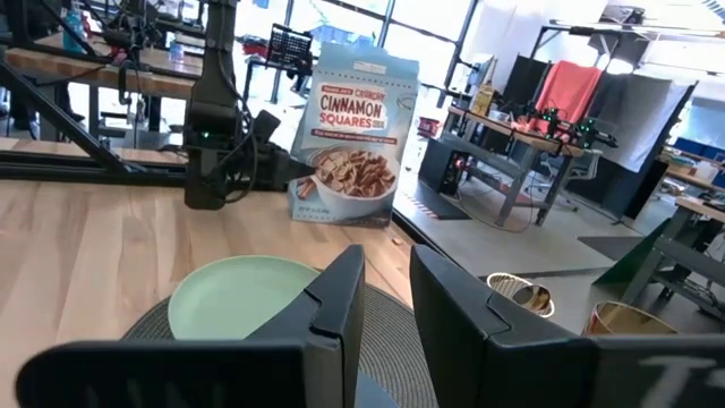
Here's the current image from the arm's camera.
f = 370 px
The spot at (616, 197) is how far from the camera?
A: 7.62 m
B: 12.84 m
C: 4.53 m
Answer: C: 4.53 m
What's the straight distance from the spot at (372, 268) over to the spot at (616, 197)?
A: 5.03 m
B: 11.76 m
C: 7.69 m
D: 17.98 m
Answer: A: 5.03 m
Which would the camera see as farther away: the spot at (372, 268) or the spot at (114, 315)?
A: the spot at (372, 268)
B: the spot at (114, 315)
Answer: A: the spot at (372, 268)
Taking the spot at (84, 333) as the closer one, how much farther is the spot at (376, 120)?
A: 0.21 m
B: 0.33 m
Answer: B: 0.33 m
Using depth, how far is the spot at (304, 146) from the spot at (84, 333)?
A: 0.94 m
B: 1.41 m
C: 0.42 m
D: 0.63 m
Answer: C: 0.42 m
need distance the spot at (395, 111) to the spot at (114, 315)
A: 0.52 m
B: 0.30 m
Answer: A: 0.52 m
